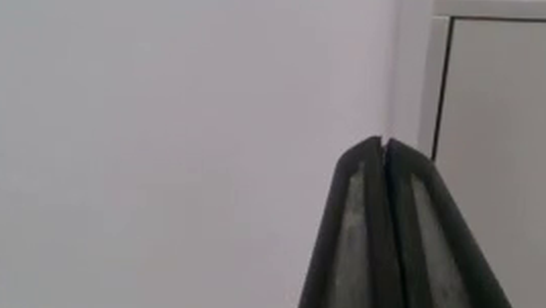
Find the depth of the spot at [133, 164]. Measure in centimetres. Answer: 70.3 centimetres
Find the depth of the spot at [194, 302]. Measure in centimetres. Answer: 82.3 centimetres
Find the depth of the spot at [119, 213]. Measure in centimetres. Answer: 74.6 centimetres
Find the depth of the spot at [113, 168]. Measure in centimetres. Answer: 71.0 centimetres
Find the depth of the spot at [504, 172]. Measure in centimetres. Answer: 34.9 centimetres
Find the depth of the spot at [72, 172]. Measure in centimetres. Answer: 72.0 centimetres
